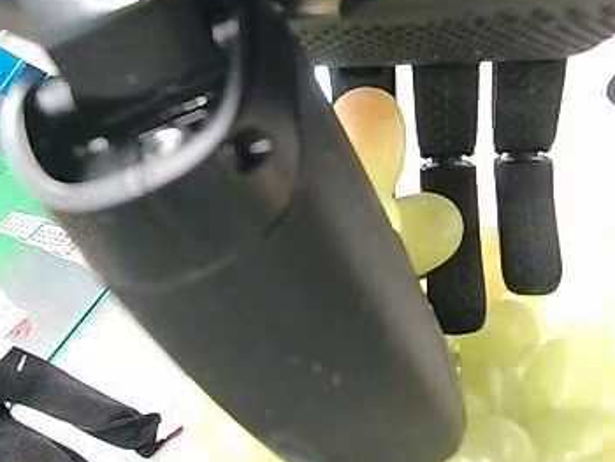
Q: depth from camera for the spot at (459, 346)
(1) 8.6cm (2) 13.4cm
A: 2
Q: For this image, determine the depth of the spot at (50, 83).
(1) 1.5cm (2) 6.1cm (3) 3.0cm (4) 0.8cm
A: 2
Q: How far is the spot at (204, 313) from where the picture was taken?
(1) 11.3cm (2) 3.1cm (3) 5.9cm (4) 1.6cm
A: 3
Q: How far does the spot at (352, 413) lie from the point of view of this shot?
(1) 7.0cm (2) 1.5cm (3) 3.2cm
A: 1
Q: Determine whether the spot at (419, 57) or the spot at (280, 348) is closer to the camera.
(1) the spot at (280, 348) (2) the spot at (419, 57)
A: 1
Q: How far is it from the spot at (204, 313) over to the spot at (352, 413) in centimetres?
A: 2.5cm
